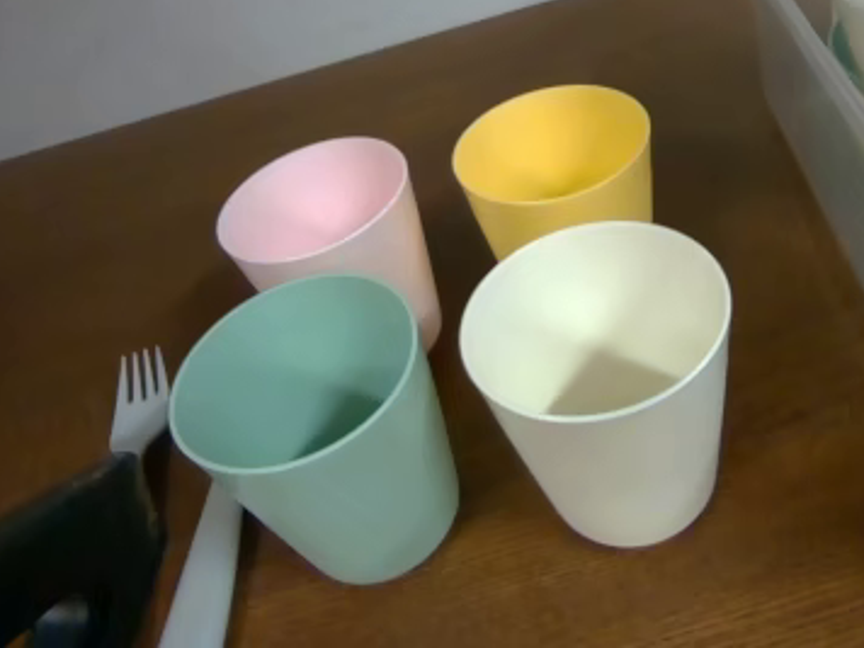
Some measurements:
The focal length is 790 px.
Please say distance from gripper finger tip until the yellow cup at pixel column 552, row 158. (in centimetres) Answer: Around 24.8 centimetres
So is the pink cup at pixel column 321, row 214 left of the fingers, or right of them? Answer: Left
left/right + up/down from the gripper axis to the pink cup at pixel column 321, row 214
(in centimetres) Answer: 9.6 centimetres left; 7.8 centimetres down
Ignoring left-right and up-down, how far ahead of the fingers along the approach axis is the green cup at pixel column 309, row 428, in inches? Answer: Around 6.1 inches
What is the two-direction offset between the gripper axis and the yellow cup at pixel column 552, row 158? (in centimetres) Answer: 0.4 centimetres right; 5.5 centimetres down
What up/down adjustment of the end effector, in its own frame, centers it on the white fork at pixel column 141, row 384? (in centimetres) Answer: 16.1 centimetres down
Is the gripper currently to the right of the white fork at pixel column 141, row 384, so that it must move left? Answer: Yes
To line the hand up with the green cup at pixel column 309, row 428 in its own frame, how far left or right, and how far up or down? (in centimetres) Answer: 8.6 centimetres left; 12.7 centimetres down
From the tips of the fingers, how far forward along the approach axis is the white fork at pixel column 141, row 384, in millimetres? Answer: Around 222 millimetres
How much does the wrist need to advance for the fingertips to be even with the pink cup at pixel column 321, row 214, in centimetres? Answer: Around 23.4 centimetres
